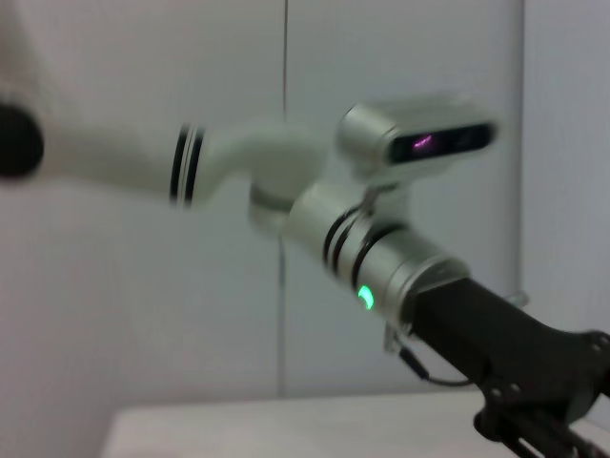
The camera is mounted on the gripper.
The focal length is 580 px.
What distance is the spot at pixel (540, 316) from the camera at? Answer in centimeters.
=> 83.5 cm, roughly.
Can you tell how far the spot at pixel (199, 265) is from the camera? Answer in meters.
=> 0.771 m, roughly.
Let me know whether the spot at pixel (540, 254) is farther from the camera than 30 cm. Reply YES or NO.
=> YES
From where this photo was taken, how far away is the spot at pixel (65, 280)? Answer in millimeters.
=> Estimated at 742 mm.
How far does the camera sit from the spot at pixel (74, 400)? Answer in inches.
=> Roughly 29.7 in from the viewpoint.
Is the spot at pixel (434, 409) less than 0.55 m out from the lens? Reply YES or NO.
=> NO
